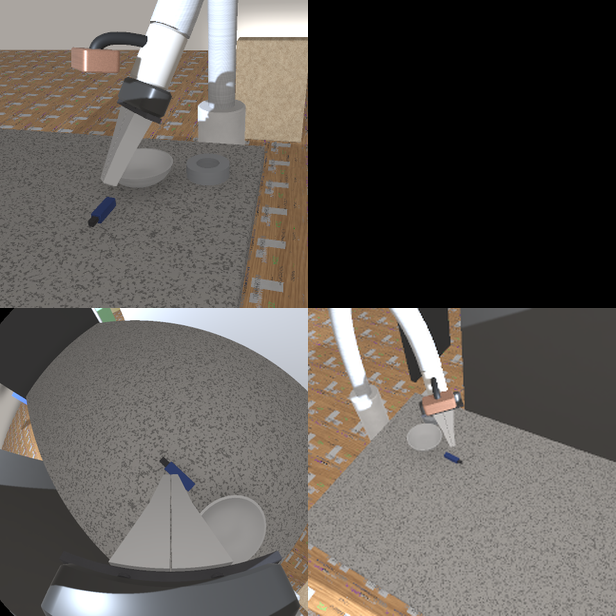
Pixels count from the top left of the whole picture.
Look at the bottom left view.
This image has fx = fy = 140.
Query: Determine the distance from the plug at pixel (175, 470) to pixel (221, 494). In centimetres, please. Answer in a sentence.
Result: Going straight from the plug at pixel (175, 470) to pixel (221, 494) covers 6.7 centimetres.
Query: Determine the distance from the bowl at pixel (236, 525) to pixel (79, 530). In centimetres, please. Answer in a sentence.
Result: Going straight from the bowl at pixel (236, 525) to pixel (79, 530) covers 68.0 centimetres.
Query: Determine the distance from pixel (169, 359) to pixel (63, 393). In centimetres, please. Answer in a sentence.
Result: Going straight from pixel (169, 359) to pixel (63, 393) covers 28.2 centimetres.
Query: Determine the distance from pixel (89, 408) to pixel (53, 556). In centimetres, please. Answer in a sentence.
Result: Going straight from pixel (89, 408) to pixel (53, 556) covers 51.2 centimetres.
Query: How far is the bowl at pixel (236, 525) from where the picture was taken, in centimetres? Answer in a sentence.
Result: The bowl at pixel (236, 525) lies at roughly 13.7 centimetres from the camera.
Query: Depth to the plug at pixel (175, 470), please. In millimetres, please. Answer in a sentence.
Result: The estimated depth of the plug at pixel (175, 470) from the camera is 161 millimetres.
